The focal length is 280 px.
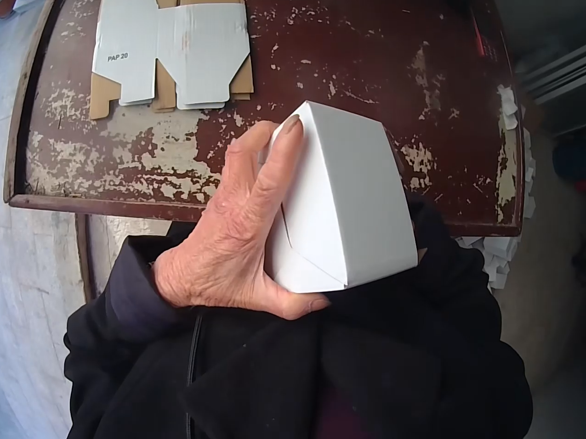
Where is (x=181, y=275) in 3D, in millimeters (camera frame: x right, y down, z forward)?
(-81, 43, 196)

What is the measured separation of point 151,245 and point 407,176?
33.2cm

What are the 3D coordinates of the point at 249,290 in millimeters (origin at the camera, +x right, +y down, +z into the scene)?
(-29, 50, 191)

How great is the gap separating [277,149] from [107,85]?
0.260 m

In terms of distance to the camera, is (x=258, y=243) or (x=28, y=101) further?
(x=28, y=101)

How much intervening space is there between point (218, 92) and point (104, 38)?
0.181m

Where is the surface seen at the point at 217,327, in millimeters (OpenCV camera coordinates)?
(-58, 87, 211)

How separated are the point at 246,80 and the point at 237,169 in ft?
0.550

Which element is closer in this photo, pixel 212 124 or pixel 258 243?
pixel 258 243

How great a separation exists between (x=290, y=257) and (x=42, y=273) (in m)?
1.396

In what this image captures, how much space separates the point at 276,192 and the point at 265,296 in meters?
0.071

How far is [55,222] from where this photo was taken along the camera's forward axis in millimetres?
806

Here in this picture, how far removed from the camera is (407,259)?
0.616 feet

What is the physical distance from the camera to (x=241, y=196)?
0.193 metres

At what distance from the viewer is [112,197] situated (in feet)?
0.929

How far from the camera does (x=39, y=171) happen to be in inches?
9.91

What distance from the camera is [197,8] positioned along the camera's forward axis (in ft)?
0.882

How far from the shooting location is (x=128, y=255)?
0.209 metres

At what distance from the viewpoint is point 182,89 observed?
281 mm

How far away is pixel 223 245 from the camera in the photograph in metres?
0.186
